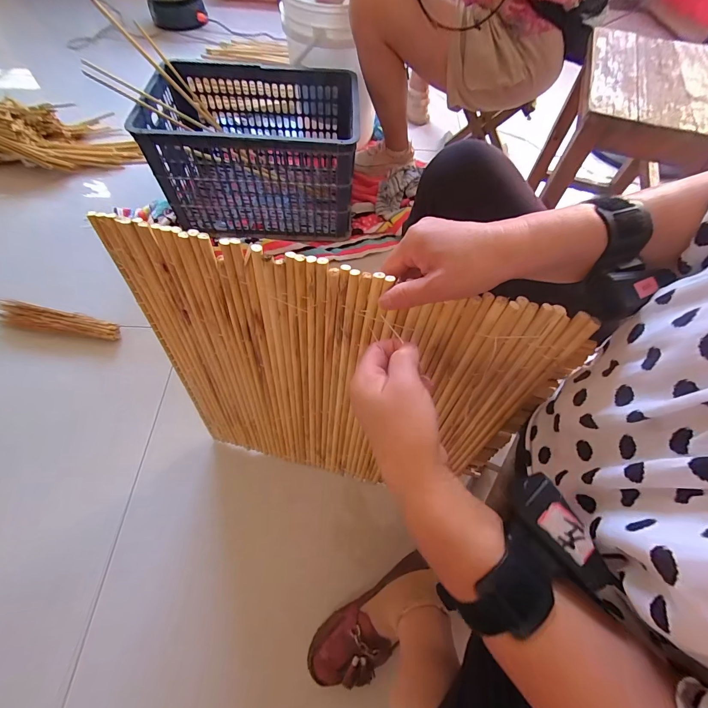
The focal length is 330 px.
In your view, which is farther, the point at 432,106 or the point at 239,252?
the point at 432,106

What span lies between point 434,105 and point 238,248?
1.308 m

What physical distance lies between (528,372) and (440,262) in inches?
6.10

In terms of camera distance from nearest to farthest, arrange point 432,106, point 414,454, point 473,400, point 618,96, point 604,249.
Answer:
point 414,454
point 604,249
point 473,400
point 618,96
point 432,106

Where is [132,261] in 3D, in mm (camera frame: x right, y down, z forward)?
(-225, -94, 338)

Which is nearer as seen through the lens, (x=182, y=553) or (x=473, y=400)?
(x=473, y=400)

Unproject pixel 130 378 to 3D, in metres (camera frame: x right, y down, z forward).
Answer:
(-0.508, 0.055, 0.754)

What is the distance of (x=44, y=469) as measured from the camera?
2.275 feet

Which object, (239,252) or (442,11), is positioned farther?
(442,11)

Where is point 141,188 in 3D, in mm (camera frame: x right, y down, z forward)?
(-681, -530, 1062)

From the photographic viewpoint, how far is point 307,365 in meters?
0.400

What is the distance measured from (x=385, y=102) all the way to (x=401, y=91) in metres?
0.050

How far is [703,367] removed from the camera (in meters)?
0.186

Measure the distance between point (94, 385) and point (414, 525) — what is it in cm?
82.6

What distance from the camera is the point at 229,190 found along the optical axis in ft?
2.673

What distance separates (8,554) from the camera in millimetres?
618

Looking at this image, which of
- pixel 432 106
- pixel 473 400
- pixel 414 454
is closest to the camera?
pixel 414 454

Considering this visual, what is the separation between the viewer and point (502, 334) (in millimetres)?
294

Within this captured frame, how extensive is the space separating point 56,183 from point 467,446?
1.385m

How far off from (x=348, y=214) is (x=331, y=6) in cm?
47.6

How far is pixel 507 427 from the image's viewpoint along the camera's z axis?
42.0cm

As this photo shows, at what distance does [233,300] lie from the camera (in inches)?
13.60

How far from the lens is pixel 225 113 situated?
948mm
